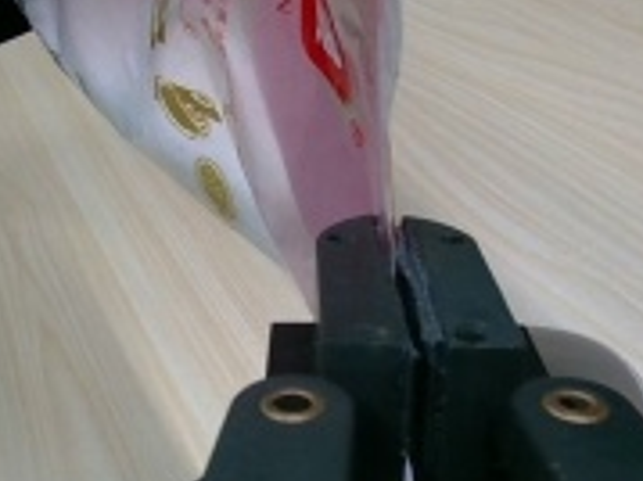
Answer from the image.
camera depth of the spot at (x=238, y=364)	31.6 cm
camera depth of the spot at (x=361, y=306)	8.7 cm
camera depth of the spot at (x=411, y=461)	8.8 cm
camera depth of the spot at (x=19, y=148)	46.5 cm
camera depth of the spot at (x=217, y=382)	31.3 cm
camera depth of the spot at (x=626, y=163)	35.4 cm
